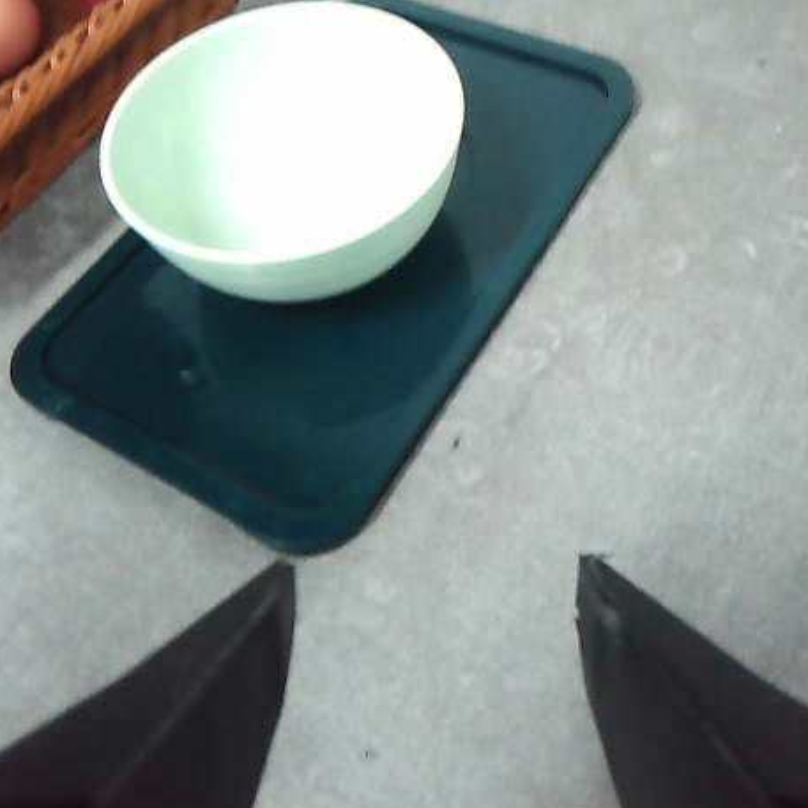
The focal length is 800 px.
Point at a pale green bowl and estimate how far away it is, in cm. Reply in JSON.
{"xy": [283, 145], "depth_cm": 34.9}
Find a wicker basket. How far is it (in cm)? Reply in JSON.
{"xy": [83, 75], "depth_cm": 34.7}
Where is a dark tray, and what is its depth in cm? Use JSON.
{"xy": [327, 412], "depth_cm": 29.8}
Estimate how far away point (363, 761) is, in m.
0.242
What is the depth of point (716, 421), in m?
0.288
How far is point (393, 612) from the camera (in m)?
0.264
